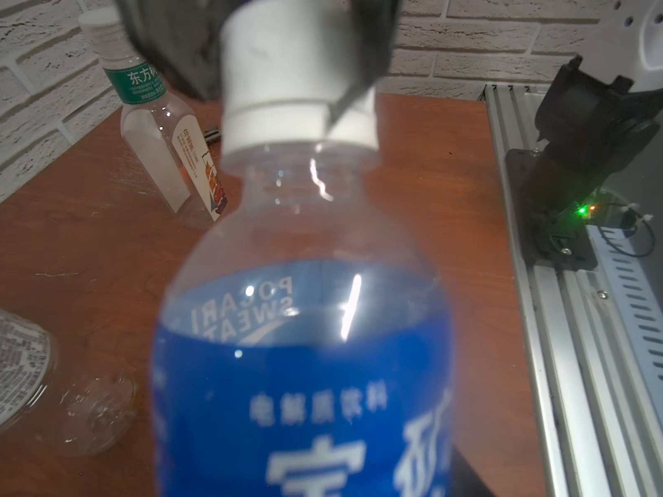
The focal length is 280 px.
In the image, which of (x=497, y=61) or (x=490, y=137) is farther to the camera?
(x=497, y=61)

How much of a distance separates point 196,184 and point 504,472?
38.0 centimetres

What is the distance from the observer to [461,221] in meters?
0.363

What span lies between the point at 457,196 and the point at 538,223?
99 millimetres

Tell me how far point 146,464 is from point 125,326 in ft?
0.425

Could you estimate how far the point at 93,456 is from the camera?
0.224 metres

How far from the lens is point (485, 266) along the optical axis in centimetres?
32.3

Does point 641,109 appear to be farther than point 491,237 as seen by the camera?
No

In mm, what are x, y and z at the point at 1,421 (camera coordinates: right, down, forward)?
(-177, 86, 146)

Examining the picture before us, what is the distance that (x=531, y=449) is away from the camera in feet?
0.724

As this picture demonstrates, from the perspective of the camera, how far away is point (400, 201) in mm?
388

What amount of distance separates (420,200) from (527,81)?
1.240 ft

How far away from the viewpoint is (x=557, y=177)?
1.033ft

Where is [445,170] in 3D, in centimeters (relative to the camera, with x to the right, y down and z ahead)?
(17.2, -11.0, 42.6)

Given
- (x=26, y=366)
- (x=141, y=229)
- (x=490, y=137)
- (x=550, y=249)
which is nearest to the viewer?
(x=26, y=366)

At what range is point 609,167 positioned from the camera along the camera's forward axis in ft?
0.932

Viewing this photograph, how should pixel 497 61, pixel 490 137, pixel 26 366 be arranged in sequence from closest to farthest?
pixel 26 366 < pixel 490 137 < pixel 497 61

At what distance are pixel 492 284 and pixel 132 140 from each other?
1.308 feet

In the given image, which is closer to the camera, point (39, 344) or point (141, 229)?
point (39, 344)

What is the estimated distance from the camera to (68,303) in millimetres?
311

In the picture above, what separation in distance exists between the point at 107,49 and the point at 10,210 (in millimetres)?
363

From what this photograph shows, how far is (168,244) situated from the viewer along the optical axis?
35.4 cm

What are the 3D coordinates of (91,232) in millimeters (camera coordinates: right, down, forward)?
(-323, -20, 374)
